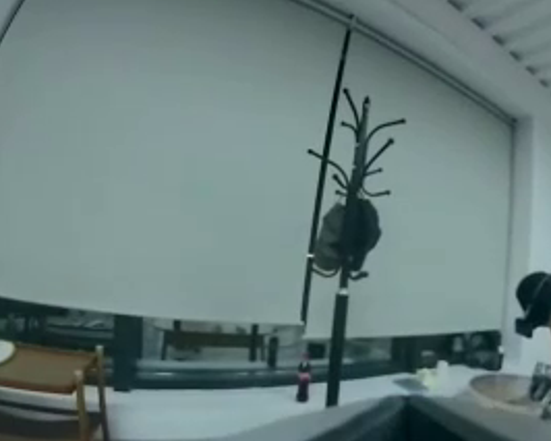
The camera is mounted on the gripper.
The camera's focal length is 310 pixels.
Looking at the spot at (500, 216) and the spot at (351, 216), the camera sits closer to the spot at (351, 216).
The straight-line distance between the spot at (351, 216) and the spot at (458, 100) is 164 centimetres.
The distance separating the spot at (539, 27) and the spot at (500, 216) is roughly 148 centimetres.
The distance of the spot at (475, 268) from the spot at (419, 305) is about 60 centimetres.
Judging by eye, the spot at (458, 100) is 198 centimetres from the camera.
The distance between the lens and the spot at (539, 27) is 145 centimetres.
In this image, the depth of the spot at (419, 305) is roughly 175 centimetres.
